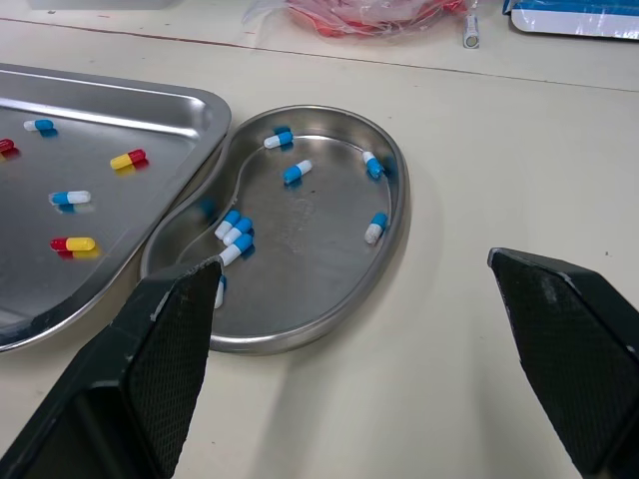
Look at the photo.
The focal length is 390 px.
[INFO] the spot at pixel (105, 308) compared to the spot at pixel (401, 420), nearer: the spot at pixel (401, 420)
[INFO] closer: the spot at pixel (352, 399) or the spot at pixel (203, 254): the spot at pixel (352, 399)
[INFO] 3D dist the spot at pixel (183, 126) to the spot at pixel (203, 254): 128 mm
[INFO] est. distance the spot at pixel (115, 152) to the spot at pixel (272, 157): 117 mm
